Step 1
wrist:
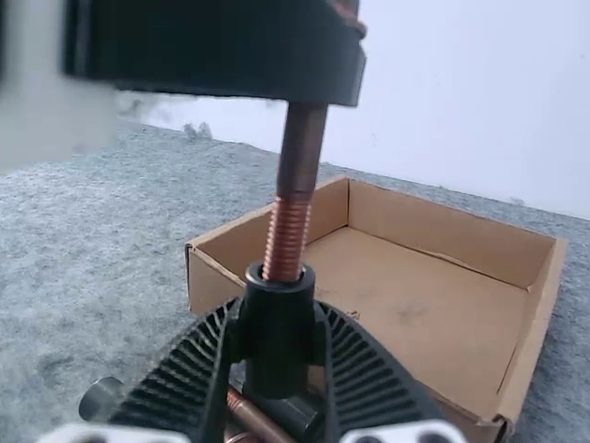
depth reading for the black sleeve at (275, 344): 4.4 in
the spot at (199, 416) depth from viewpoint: 3.2 in
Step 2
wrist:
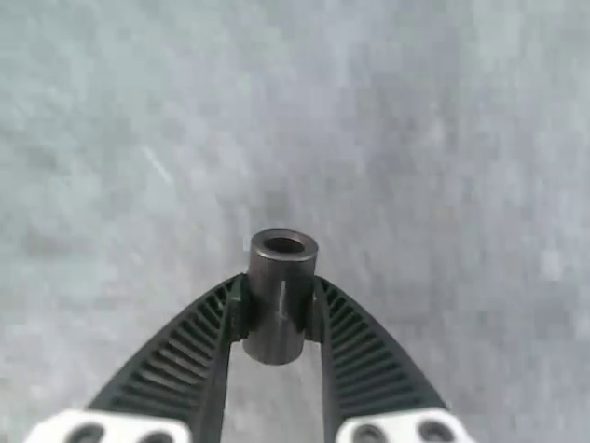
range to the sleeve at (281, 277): 4.3 in
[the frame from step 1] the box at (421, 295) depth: 9.9 in
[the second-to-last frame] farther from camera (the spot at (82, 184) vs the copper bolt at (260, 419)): The spot at (82, 184)
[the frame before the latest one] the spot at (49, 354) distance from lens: 7.9 in
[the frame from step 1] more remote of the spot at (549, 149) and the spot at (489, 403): The spot at (549, 149)
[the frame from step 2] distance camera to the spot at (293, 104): 6.5 in
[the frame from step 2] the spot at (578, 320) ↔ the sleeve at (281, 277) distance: 4.8 in
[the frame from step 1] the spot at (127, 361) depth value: 7.9 in
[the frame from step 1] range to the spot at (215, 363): 3.8 in
